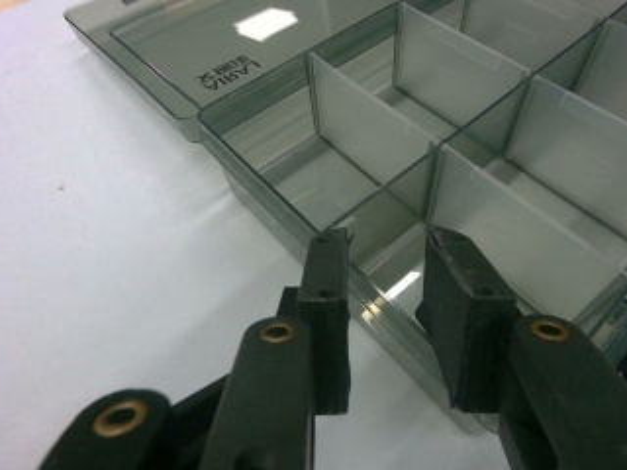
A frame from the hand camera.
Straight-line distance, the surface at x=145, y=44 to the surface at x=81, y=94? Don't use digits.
two inches
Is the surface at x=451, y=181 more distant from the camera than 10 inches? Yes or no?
no
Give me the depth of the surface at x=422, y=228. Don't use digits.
six inches
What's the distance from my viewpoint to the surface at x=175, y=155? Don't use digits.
eight inches
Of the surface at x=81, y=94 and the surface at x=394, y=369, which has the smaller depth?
the surface at x=394, y=369
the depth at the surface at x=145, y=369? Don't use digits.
six inches
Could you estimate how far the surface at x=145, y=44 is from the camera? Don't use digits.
nine inches
